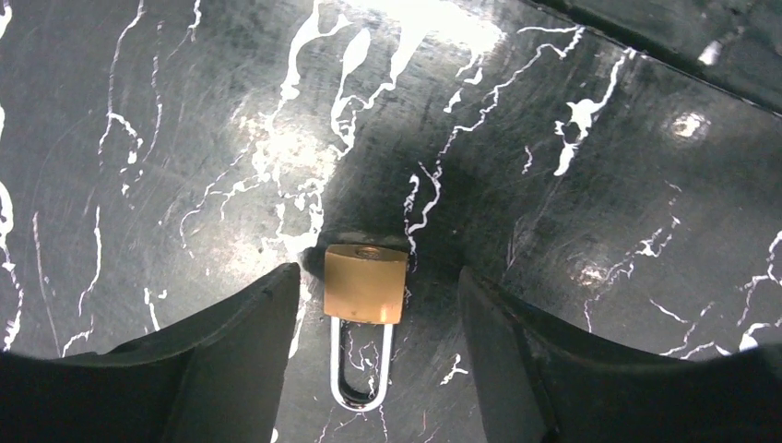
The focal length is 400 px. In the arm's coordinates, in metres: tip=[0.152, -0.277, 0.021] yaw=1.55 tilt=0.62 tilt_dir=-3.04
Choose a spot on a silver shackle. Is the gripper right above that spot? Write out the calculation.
Silver shackle: pixel (360, 368)
Where the gripper would land: (377, 272)
Error right in the picture ≈ -0.008 m
Error up in the picture ≈ -0.046 m
Picture right, in the arm's axes = (cos(yaw), sin(yaw)) = (cos(1.55), sin(1.55)) = (0.021, 1.000)
Picture up, in the arm's axes = (-sin(yaw), cos(yaw)) = (-1.000, 0.021)
Move = error right × picture right + error up × picture up = -0.008 × (0.021, 1.000) + (-0.046) × (-1.000, 0.021) = (0.046, -0.009) m
New position = tip + move = (0.152, -0.277) + (0.046, -0.009) = (0.198, -0.286) m
Length of the move = √(0.046² + (-0.009)²) = 0.047 m
Lined up (within 0.02 m)? 0.047 ≥ 0.02, so no
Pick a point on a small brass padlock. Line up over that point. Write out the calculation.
Small brass padlock: pixel (365, 283)
Where the gripper would land: (377, 272)
Error right in the picture ≈ -0.003 m
Error up in the picture ≈ -0.001 m
Picture right, in the arm's axes = (cos(yaw), sin(yaw)) = (cos(1.55), sin(1.55)) = (0.021, 1.000)
Picture up, in the arm's axes = (-sin(yaw), cos(yaw)) = (-1.000, 0.021)
Move = error right × picture right + error up × picture up = -0.003 × (0.021, 1.000) + (-0.001) × (-1.000, 0.021) = (0.001, -0.003) m
New position = tip + move = (0.152, -0.277) + (0.001, -0.003) = (0.153, -0.280) m
Length of the move = √(0.001² + (-0.003)²) = 0.003 m
Lined up before moving (within 0.02 m)? 0.003 < 0.02, so yes
